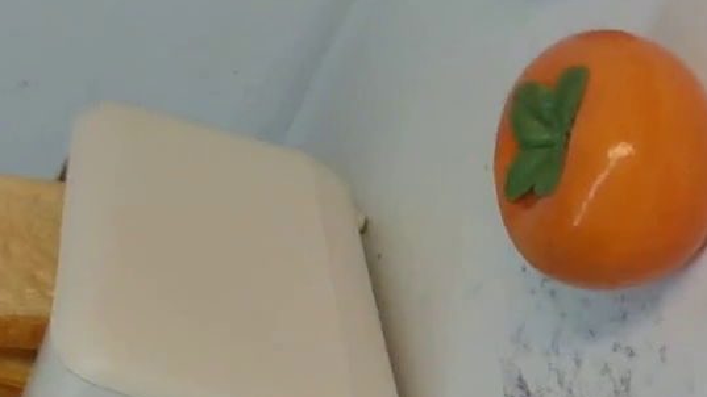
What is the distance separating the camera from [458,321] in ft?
1.752

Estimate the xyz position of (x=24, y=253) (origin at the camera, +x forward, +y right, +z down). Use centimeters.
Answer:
(53.8, -14.6, 2.4)

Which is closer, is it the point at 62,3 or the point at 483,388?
the point at 483,388

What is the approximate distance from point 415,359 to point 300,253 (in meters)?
0.078

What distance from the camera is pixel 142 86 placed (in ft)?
2.877

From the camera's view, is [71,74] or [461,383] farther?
[71,74]

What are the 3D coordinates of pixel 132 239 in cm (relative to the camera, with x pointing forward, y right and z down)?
(53.8, -9.9, 1.9)

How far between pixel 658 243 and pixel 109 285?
0.242 meters

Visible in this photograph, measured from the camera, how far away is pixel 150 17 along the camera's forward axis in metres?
0.843

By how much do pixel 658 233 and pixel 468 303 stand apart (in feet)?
0.582

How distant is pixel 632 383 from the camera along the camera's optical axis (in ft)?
1.319

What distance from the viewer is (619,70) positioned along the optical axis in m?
0.365

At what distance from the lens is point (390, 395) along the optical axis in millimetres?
533

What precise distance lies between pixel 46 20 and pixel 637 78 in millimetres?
566

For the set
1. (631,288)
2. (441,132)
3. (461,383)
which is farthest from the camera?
(441,132)

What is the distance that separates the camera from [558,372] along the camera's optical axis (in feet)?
1.459

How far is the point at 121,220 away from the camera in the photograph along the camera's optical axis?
21.52 inches

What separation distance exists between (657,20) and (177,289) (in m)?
0.231

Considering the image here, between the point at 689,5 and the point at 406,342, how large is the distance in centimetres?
22.6

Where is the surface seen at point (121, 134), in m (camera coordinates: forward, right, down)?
(0.608, -0.116, -0.032)

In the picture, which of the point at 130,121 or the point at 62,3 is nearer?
the point at 130,121

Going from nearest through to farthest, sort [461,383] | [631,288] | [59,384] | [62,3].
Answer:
[631,288] → [59,384] → [461,383] → [62,3]

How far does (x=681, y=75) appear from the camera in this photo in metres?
0.366
